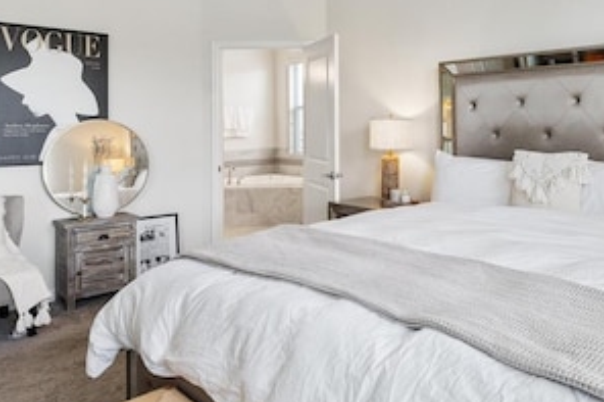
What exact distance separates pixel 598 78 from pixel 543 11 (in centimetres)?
62

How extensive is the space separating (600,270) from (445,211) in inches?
46.6

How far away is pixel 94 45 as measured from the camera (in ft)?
14.9

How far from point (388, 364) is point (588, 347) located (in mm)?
433

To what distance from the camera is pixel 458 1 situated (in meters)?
3.65

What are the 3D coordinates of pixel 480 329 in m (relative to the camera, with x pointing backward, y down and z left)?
(-1.29, 0.29, -0.42)

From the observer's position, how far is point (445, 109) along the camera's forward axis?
3723 millimetres

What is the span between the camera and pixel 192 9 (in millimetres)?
4931

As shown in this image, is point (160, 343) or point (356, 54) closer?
point (160, 343)

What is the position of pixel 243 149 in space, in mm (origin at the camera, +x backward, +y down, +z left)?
(-8450, -795, 790)

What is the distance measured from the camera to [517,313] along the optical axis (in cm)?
138

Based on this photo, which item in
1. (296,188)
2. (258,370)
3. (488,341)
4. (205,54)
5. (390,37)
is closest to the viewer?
(488,341)

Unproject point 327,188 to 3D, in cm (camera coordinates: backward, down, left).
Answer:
(-444, -12, -23)

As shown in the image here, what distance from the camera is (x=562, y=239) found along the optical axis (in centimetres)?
210

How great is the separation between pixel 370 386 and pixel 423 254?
0.78 m

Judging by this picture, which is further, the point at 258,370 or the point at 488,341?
the point at 258,370

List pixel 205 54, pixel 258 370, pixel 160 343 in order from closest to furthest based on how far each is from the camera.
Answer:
pixel 258 370 → pixel 160 343 → pixel 205 54

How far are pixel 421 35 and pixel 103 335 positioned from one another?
113 inches

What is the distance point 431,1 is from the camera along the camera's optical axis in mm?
3843

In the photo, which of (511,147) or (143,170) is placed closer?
(511,147)

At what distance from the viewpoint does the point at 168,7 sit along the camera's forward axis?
4.82 meters

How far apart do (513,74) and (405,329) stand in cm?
236

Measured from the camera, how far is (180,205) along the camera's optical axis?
200 inches
